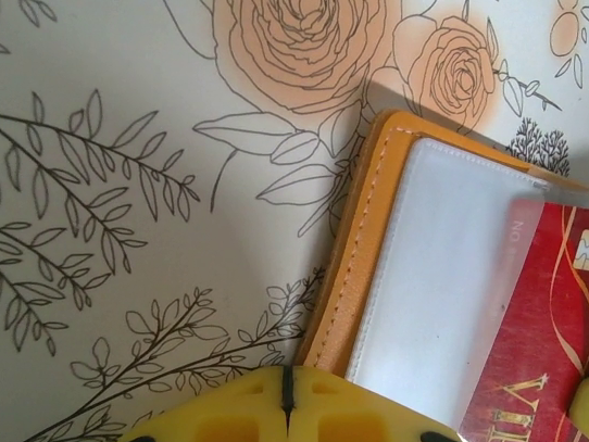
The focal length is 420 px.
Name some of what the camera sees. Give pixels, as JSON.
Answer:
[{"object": "clear pocket", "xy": [449, 254]}]

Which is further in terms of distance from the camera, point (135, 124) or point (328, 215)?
point (328, 215)

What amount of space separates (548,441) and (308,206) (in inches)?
4.06

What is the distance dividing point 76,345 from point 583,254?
0.122 meters

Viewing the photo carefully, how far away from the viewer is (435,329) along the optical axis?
0.104 m

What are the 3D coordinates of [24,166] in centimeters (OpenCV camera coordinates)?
(-3.9, -0.8, 6.0)

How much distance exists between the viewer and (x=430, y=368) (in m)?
0.107

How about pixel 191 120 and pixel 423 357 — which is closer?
pixel 191 120

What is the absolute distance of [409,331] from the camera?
0.330ft

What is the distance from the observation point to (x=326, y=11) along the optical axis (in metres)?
0.079

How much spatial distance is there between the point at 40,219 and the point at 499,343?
4.45 inches

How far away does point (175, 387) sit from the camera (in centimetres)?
8.0

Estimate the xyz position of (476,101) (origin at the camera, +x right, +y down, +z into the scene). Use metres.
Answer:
(0.044, -0.029, 0.105)

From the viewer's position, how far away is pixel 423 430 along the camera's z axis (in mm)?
62

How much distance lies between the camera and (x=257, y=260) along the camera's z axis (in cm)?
8.3

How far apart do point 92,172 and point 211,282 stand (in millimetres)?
29

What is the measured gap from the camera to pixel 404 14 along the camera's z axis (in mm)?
89

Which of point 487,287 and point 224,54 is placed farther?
point 487,287
